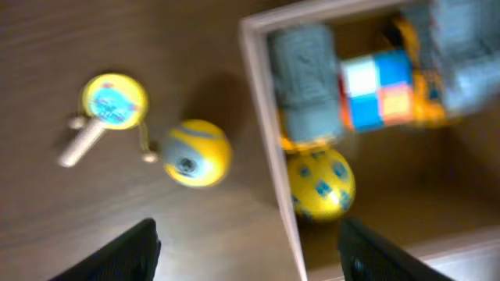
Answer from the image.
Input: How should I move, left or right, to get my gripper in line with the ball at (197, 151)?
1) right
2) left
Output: 2)
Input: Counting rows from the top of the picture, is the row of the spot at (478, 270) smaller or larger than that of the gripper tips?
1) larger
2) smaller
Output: 1)
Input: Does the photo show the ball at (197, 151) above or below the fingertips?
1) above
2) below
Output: 1)
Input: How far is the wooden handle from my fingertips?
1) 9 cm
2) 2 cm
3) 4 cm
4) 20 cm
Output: 4)
